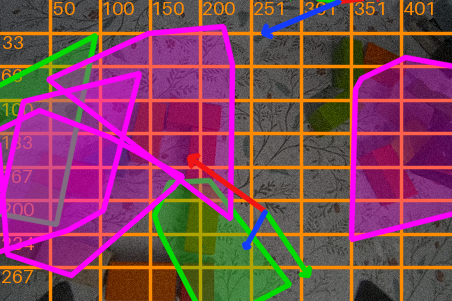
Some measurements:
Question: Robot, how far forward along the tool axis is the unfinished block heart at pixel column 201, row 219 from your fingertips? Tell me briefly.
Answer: That'd be 14.9 cm.

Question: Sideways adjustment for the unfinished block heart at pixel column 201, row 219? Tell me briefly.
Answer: Looks like 1.1 cm to the left.

